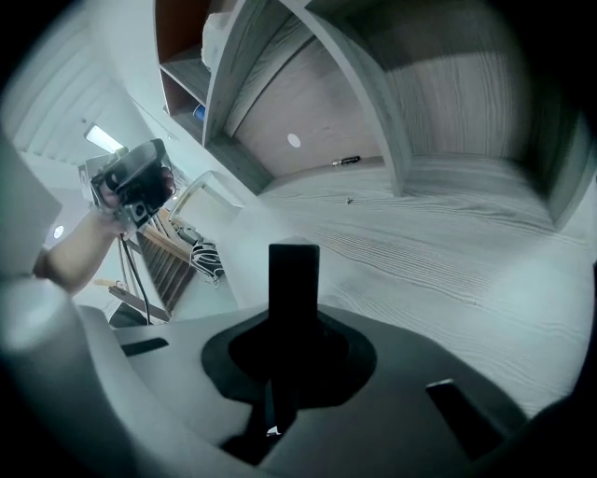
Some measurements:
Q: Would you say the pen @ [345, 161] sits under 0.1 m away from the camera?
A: No
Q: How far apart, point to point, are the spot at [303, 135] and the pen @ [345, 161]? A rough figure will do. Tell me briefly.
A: Straight line: 0.14 m.
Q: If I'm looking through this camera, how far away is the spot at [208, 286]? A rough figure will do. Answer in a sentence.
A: It's 1.59 m away.
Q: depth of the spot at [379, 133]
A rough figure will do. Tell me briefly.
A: Roughly 0.13 m.
